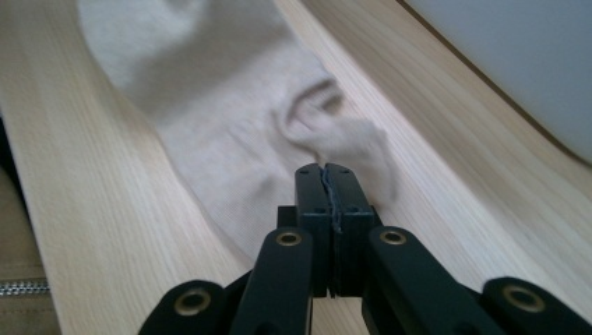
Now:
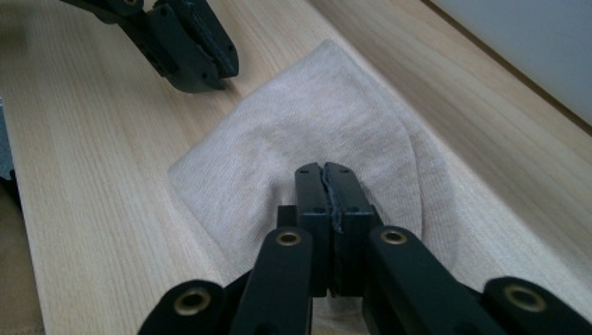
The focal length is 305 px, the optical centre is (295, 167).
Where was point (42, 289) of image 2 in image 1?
[36, 220]
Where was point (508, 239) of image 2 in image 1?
[431, 173]
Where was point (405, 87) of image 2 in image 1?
[358, 53]
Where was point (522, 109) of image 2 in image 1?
[450, 73]
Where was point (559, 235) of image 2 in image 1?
[468, 169]
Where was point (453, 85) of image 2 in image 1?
[397, 53]
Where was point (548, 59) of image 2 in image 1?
[466, 31]
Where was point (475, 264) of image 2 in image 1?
[404, 192]
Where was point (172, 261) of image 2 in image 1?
[154, 194]
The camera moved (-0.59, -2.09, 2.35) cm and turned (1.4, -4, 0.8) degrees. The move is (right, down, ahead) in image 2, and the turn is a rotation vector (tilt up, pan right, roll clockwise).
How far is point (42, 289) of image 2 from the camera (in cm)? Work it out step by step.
Same point in image 1: (36, 220)
Lens distortion: small
With the camera's turn undone = (36, 220) rotated by (-1.4, 4, -0.8) degrees = (70, 228)
Parallax in y = 228 - 289 = -61 px
Pixels from centre = 228 - 167 = 61 px
Depth = (focal length * move down - pixels from centre * move ahead) / parallax = (305 * (-2.09) - 61 * 2.35) / (-61) = (-637.45 - 143.35) / (-61) = -780.8 / (-61) = 12.8 cm
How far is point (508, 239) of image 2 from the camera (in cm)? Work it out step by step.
Same point in image 1: (431, 173)
Lens distortion: small
With the camera's turn undone = (431, 173) rotated by (-1.4, 4, -0.8) degrees = (458, 179)
Parallax in y = 179 - 239 = -60 px
Pixels from centre = 179 - 167 = 12 px
Depth = (focal length * move down - pixels from centre * move ahead) / parallax = (305 * (-2.09) - 12 * 2.35) / (-60) = (-637.45 - 28.2) / (-60) = -665.65 / (-60) = 11.1 cm
